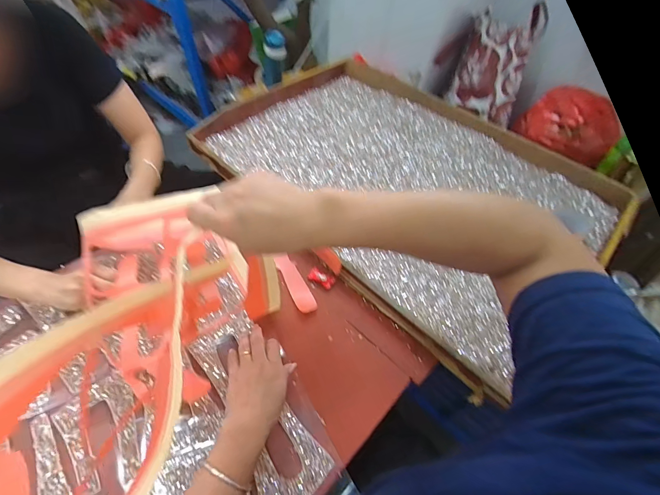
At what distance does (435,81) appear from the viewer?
1.214m

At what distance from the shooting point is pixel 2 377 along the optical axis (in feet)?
0.732

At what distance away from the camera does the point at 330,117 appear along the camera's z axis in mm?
963

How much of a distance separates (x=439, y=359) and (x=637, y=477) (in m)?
0.372

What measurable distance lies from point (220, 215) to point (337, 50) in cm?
117.1

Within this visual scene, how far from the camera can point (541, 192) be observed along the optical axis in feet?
2.631

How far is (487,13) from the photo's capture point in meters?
0.987

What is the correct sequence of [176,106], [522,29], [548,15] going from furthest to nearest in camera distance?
1. [176,106]
2. [548,15]
3. [522,29]

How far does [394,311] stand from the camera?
567mm

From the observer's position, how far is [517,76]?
40.78 inches

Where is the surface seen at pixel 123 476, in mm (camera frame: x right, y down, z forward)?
(-278, 308, 437)

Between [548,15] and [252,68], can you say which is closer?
[548,15]

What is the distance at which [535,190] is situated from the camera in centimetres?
81.5

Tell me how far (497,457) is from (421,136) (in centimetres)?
83.2

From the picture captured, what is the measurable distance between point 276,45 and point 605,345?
1231 mm

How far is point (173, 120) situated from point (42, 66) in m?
1.588

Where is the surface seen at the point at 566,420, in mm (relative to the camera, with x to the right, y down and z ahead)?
(164, 120, 224)

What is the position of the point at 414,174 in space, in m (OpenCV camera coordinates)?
(0.215, -0.186, 0.819)

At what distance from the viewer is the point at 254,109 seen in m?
0.904

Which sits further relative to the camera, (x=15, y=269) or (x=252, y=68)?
(x=252, y=68)

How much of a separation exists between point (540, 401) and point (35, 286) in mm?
663

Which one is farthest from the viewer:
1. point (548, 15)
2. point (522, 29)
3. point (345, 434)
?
point (548, 15)
